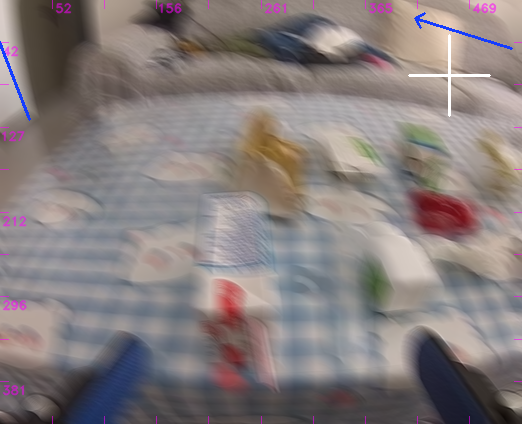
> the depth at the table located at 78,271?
About 27.3 centimetres.
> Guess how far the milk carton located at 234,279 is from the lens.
Looks like 18.3 centimetres.
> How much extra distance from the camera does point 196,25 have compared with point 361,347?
Just about 128.0 centimetres.
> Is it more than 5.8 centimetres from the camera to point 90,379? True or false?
True.
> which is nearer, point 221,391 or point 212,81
Point 221,391, it seems.
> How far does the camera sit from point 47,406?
Its depth is about 6.0 centimetres.
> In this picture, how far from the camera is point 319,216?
Point 319,216 sits about 33.3 centimetres away.
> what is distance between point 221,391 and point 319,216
Straight line: 20.0 centimetres.
